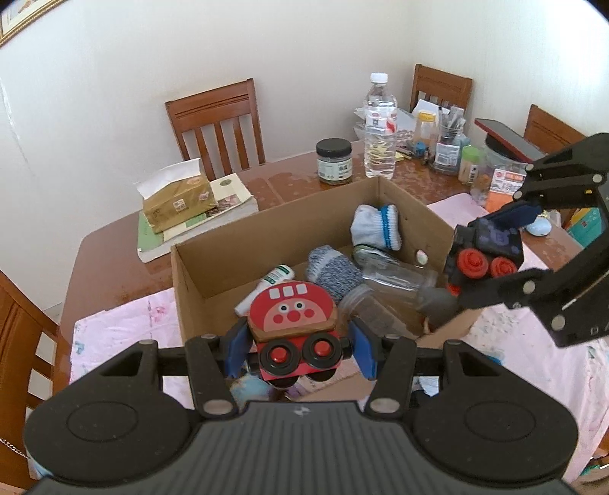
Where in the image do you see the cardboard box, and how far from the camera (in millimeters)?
(274, 228), 347 millimeters

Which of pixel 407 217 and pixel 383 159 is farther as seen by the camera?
pixel 383 159

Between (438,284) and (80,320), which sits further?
(80,320)

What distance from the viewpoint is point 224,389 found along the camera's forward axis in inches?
2.71

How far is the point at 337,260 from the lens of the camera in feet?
1.149

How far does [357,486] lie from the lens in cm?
3.5

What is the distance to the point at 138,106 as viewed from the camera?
0.922 meters

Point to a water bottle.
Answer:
(379, 129)

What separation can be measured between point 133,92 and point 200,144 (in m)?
0.395

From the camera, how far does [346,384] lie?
182mm

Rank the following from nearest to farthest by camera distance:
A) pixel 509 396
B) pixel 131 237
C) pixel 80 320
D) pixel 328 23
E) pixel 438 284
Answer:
pixel 509 396 < pixel 438 284 < pixel 80 320 < pixel 131 237 < pixel 328 23

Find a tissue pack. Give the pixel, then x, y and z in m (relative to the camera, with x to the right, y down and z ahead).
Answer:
(176,200), at (-0.215, -0.096, 0.451)

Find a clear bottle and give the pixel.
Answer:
(396, 272)

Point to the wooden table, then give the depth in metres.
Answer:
(113, 251), 0.486 metres

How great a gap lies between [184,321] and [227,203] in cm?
31.7

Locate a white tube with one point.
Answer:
[264,287]

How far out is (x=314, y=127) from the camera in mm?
1301

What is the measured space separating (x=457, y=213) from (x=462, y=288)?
36.8cm

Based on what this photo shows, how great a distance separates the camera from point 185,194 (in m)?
0.455

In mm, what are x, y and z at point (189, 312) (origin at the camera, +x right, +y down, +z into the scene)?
(-109, 56, 260)

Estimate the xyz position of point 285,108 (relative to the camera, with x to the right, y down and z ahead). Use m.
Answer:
(-0.074, -0.684, 1.191)

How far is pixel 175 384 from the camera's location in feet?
0.930

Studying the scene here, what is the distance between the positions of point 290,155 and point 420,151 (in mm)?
850
